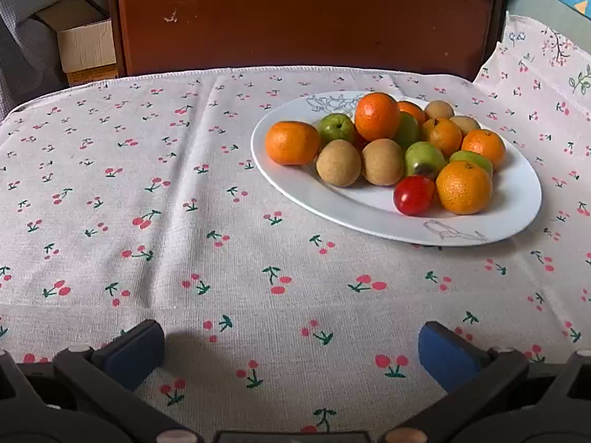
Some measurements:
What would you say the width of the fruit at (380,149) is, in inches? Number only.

1.0

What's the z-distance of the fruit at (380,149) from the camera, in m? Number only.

0.222

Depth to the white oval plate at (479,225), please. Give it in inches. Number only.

7.7

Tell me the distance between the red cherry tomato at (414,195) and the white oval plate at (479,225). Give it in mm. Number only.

40

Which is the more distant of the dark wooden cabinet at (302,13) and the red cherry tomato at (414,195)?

dark wooden cabinet

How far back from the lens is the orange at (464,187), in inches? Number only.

7.8

